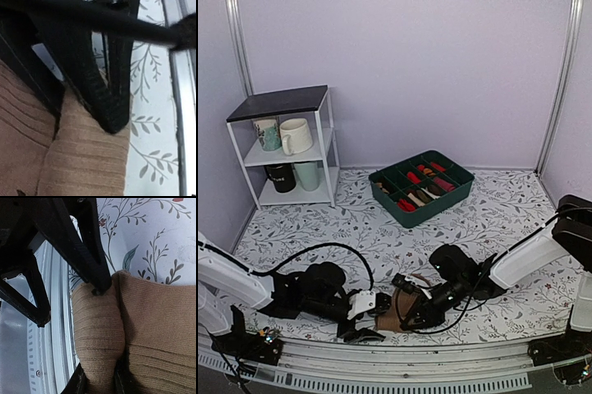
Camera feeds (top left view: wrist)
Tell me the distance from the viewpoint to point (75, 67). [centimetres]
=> Approximately 9.8 centimetres
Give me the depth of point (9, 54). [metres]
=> Approximately 0.112 metres
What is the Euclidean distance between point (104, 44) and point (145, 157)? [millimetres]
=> Approximately 67 millimetres
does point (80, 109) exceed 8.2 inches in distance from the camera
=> No
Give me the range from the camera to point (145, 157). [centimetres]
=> Approximately 13.6 centimetres
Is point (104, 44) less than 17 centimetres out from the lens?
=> Yes
